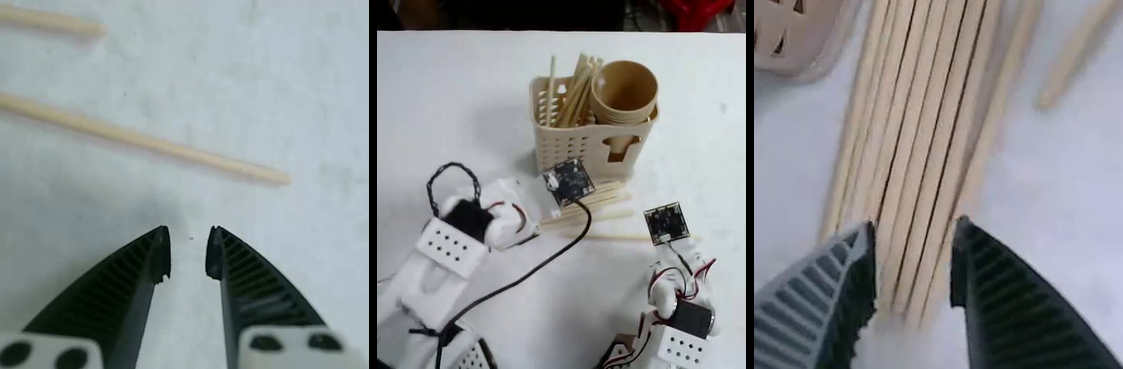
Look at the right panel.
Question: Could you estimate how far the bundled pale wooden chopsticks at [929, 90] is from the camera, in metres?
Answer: 0.19 m.

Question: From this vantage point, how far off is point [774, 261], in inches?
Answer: 8 in.

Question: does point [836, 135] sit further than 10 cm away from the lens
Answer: Yes.

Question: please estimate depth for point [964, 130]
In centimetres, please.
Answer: 19 cm.

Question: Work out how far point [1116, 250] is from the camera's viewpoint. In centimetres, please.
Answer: 19 cm.

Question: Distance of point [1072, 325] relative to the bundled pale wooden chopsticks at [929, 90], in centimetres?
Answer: 11 cm.

